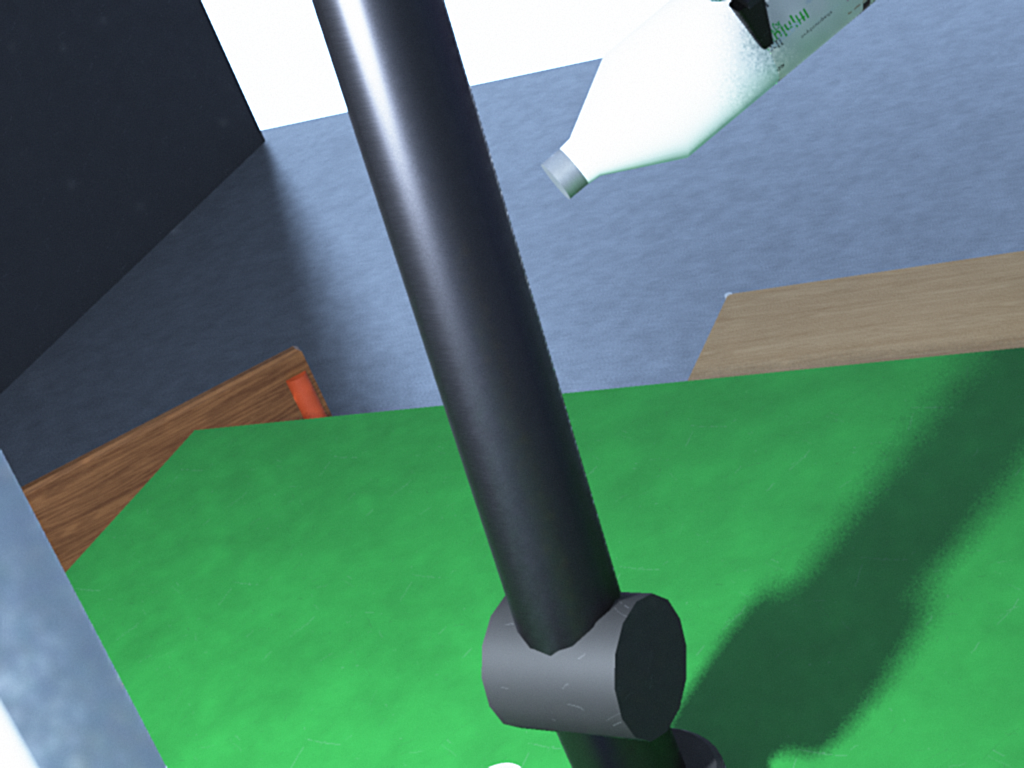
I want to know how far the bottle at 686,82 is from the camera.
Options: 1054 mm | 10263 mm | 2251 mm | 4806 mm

1054 mm

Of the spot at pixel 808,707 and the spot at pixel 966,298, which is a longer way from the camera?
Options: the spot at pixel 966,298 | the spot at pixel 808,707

the spot at pixel 966,298

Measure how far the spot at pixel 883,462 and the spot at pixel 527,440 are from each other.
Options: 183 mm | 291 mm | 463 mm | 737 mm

463 mm

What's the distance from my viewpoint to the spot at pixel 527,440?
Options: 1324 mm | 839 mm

839 mm

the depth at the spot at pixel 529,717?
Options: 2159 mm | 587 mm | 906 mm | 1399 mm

906 mm

